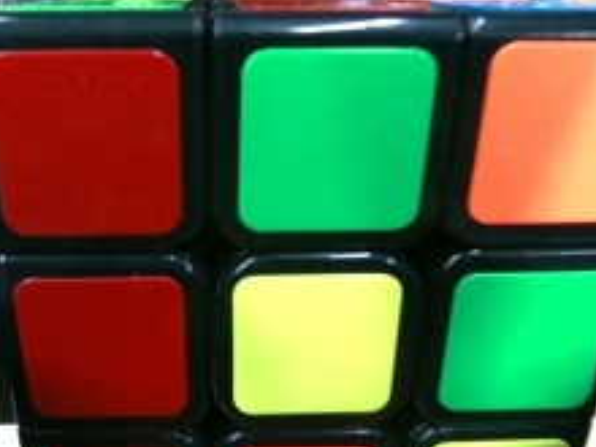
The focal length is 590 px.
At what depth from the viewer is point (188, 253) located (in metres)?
0.066

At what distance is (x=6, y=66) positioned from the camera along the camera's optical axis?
5.5 centimetres

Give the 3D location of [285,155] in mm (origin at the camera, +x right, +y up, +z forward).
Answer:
(-1, 7, 62)

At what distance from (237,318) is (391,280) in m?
0.018

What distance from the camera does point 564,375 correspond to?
0.075m

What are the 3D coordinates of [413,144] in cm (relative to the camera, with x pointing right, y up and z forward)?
(1.2, 0.8, 6.3)

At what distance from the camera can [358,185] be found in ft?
0.210

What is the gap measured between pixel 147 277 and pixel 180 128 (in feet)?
0.058

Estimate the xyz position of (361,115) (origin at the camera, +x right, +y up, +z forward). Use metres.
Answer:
(0.006, 0.011, 0.061)

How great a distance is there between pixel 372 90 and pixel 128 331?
3.8cm

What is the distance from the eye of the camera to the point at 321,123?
2.39 inches

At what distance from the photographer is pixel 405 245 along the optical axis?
0.067 m

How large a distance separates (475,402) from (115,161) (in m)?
0.052

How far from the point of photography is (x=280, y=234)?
6.5 cm

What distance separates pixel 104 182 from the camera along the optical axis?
61 millimetres

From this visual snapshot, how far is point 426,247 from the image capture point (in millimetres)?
70

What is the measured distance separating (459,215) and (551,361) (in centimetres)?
2.3
